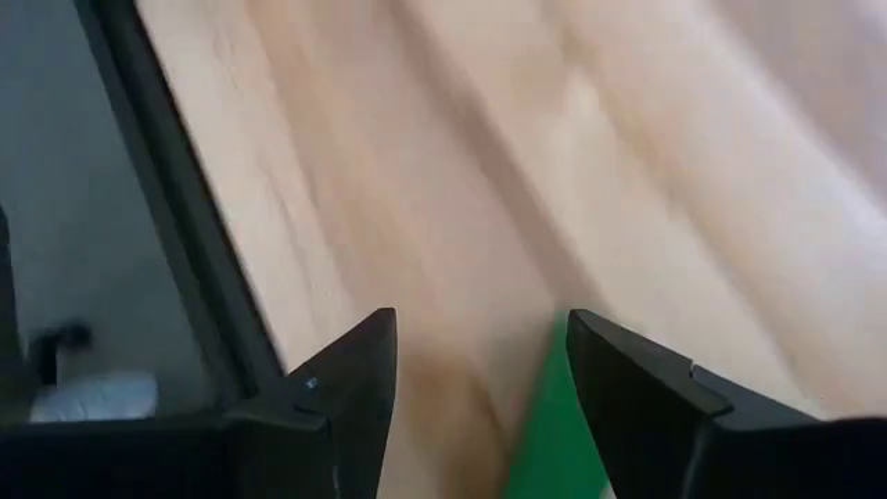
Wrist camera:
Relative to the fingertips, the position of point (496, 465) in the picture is lower.
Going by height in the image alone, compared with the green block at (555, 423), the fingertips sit higher.
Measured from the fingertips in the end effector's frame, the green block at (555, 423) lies 2 centimetres right, 4 centimetres down and 1 centimetre forward.
